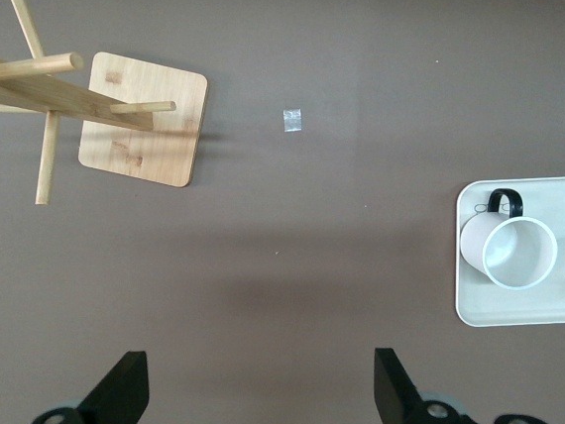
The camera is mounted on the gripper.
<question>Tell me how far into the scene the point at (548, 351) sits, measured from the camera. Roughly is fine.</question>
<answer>around 58 cm</answer>
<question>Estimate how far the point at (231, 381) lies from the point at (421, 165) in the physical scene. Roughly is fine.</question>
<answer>around 43 cm</answer>
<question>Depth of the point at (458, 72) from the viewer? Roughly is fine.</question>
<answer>around 53 cm</answer>
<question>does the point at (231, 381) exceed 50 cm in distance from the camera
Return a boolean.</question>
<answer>true</answer>
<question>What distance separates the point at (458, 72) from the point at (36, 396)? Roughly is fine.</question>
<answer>around 80 cm</answer>
